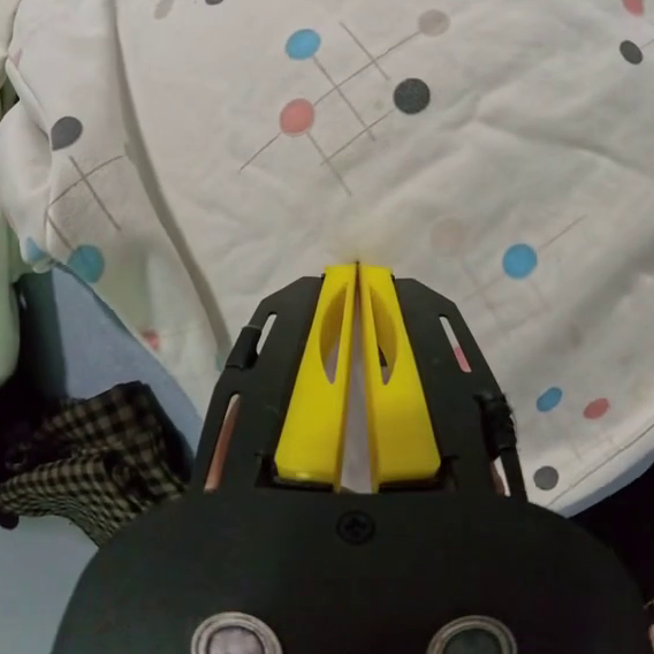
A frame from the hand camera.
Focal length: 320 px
* **more distant of the spot at (378, 27) / the spot at (198, 341):** spot at (198, 341)
* **more distant of the spot at (205, 5) / the spot at (299, 541):** spot at (205, 5)
* **more distant of the spot at (251, 431) / the spot at (203, 30):** spot at (203, 30)
* **the spot at (203, 30) distance from the spot at (378, 27) (millimeters):** 118
* **estimated depth of the spot at (165, 289) (millimeters):** 204
* **the spot at (165, 289) → the spot at (198, 341) length (millimeters):** 41
